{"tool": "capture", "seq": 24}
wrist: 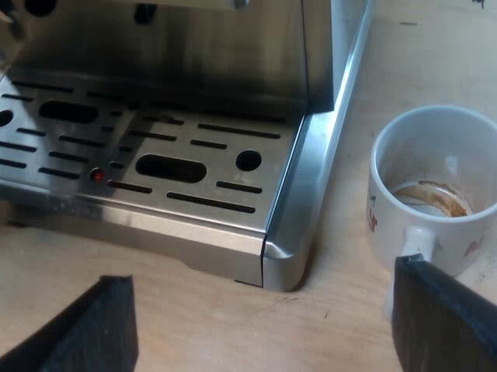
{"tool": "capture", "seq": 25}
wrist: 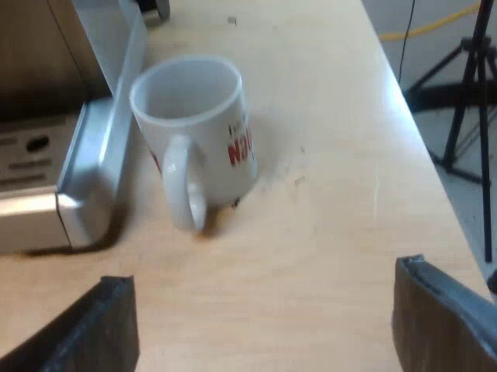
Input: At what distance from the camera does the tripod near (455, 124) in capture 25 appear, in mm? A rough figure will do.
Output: 1321mm
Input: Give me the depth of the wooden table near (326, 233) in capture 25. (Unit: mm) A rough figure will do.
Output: 362mm
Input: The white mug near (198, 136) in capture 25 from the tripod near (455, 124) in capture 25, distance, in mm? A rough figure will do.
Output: 1166mm
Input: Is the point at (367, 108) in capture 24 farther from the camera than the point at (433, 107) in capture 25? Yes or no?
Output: no
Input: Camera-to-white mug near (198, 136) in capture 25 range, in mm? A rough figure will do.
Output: 327mm
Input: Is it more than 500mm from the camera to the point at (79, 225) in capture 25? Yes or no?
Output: no
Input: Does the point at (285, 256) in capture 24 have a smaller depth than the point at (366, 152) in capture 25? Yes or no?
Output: yes
